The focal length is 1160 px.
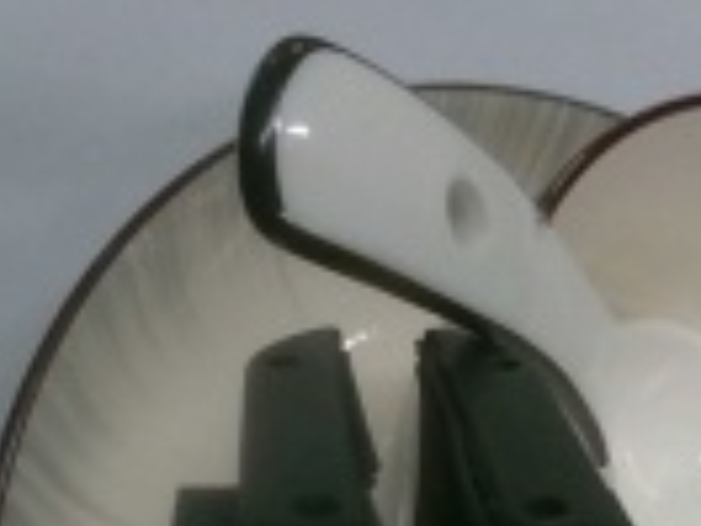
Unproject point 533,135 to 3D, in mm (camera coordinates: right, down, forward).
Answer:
(30, -21, 200)

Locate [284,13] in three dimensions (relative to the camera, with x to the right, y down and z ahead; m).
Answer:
(-0.014, -0.049, 0.230)

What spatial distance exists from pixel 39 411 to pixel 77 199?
6.4cm

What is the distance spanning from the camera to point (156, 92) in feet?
0.688

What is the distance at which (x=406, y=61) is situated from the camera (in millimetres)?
238

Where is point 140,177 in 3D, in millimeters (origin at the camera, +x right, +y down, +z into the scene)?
(-37, -15, 200)

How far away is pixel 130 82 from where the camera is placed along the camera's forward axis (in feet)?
0.683

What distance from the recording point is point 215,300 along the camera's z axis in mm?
171

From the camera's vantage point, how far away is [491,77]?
24.6cm

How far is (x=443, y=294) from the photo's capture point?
0.098 metres

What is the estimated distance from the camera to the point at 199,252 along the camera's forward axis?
0.166 metres

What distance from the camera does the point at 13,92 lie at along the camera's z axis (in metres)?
0.197

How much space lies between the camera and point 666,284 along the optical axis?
176 millimetres
